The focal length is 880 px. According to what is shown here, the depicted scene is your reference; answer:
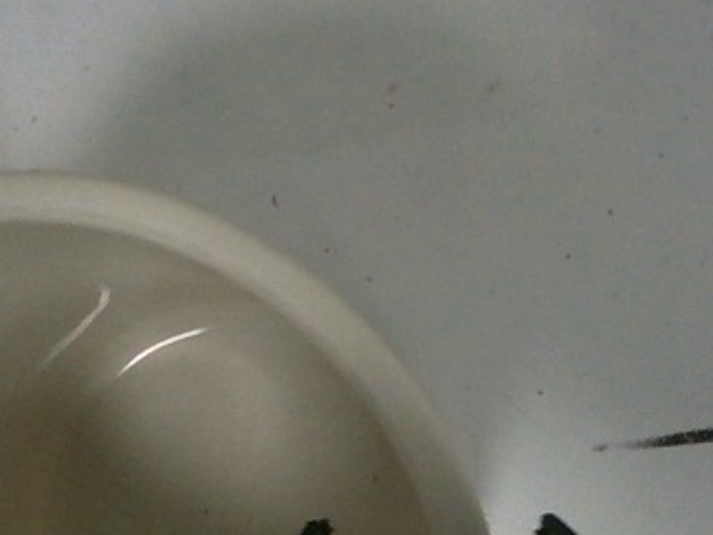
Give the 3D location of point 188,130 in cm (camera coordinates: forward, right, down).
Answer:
(17.3, -3.3, -2.7)

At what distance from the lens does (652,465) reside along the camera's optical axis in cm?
15.5

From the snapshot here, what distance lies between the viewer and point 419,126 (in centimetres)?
16.8

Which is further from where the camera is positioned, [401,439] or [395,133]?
[395,133]

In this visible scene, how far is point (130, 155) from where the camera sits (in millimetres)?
174

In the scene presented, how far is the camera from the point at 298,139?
0.170 m

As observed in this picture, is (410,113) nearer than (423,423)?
No

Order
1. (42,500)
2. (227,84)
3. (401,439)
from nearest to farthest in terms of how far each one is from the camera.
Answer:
(401,439), (42,500), (227,84)

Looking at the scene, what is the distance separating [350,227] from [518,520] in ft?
0.204

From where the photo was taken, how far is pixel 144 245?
8.4 centimetres

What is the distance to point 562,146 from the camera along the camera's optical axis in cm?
16.4

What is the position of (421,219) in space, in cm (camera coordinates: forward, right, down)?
(16.6, 1.2, -0.9)

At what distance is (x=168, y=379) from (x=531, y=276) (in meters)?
0.069

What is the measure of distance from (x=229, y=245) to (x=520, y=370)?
9.2cm

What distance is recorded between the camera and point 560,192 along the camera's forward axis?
6.43 inches

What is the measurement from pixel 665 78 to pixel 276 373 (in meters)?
0.089

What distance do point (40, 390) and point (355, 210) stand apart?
66 mm

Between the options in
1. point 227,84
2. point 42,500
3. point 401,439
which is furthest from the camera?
point 227,84

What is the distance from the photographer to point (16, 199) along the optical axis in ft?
0.276

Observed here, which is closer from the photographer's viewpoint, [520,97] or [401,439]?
[401,439]

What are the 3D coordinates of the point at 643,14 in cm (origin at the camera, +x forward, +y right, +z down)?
(16.6, 5.2, -4.6)

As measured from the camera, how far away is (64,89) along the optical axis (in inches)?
7.00

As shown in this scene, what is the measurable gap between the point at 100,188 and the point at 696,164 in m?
0.116
